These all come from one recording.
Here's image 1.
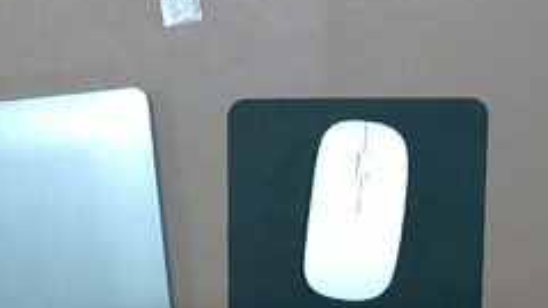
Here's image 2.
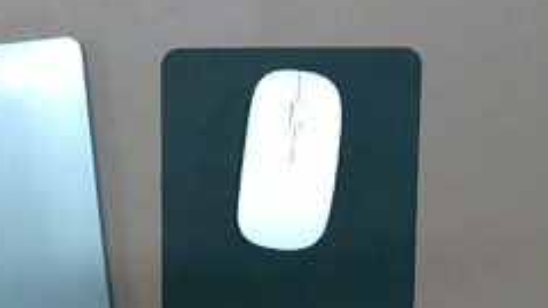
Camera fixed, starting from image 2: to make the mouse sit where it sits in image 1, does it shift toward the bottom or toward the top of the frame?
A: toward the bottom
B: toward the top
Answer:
A
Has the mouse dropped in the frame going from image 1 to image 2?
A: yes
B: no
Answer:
B
